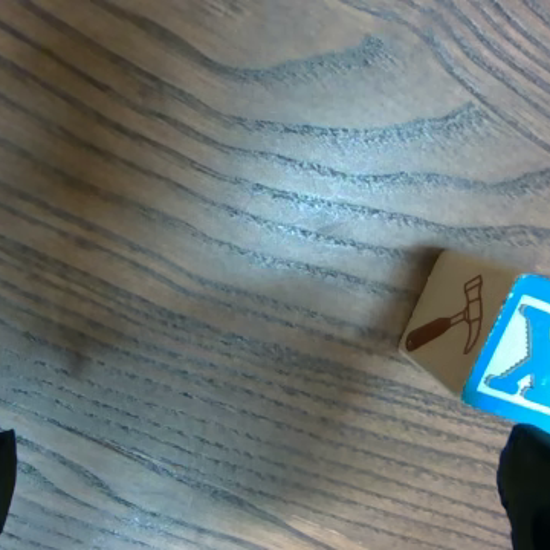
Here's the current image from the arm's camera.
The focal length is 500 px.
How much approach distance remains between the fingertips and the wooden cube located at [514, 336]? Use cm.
1.8 centimeters

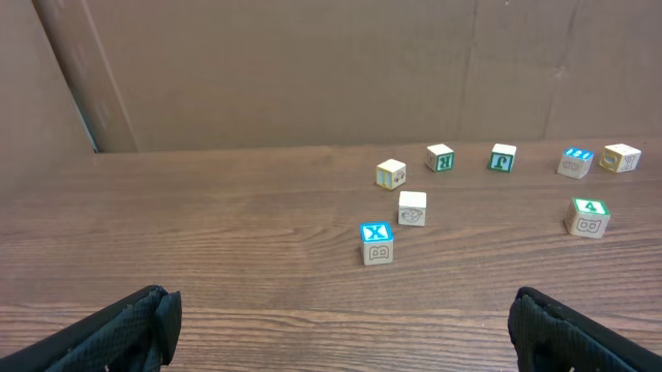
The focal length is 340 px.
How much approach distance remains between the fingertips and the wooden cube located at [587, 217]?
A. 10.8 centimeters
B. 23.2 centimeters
B. 23.2 centimeters

